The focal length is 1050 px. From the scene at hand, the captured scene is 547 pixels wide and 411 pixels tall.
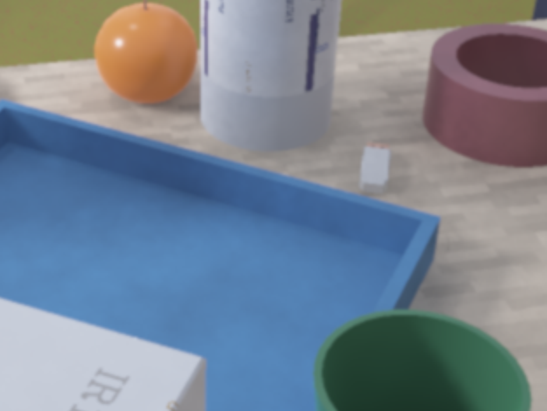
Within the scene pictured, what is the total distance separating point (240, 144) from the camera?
2.233 ft

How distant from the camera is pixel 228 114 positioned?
673 millimetres

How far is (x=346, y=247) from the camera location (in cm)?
59.6

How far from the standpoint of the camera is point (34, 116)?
65.0 centimetres

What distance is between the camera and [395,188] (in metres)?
0.65

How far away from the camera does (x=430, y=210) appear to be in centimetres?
63.4

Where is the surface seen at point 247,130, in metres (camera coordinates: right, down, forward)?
(-0.017, -0.048, 0.673)

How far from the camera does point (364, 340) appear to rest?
410 mm

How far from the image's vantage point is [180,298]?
55.3 centimetres

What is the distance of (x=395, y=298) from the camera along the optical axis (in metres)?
0.52
